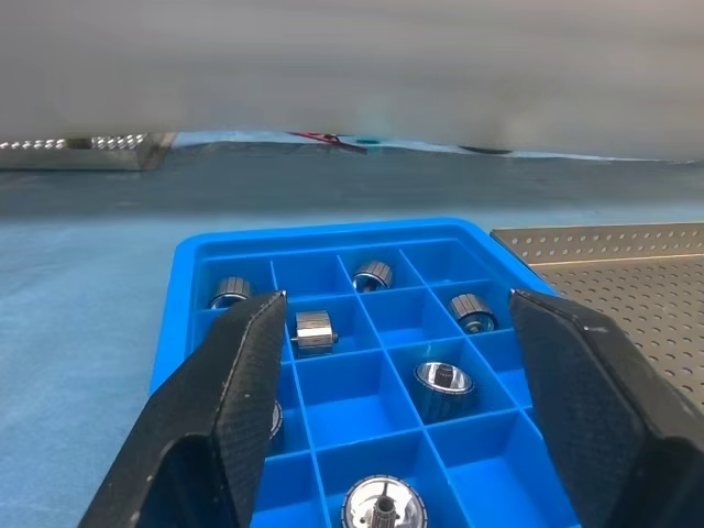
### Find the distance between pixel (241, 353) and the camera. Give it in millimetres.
72

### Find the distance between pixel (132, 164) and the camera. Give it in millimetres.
596

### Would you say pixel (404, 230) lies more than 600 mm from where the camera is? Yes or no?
No.

